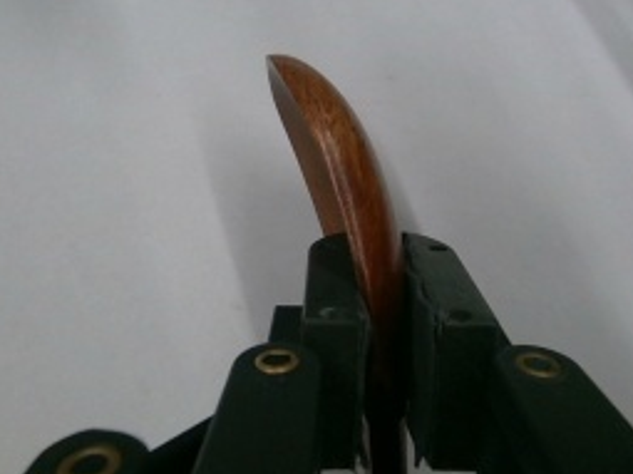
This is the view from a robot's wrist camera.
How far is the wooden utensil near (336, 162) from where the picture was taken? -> roughly 85 mm
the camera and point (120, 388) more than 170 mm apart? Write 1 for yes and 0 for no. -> 0
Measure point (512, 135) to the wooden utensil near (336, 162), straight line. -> roughly 66 mm
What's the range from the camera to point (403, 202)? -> roughly 124 mm
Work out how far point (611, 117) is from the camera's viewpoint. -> roughly 133 mm
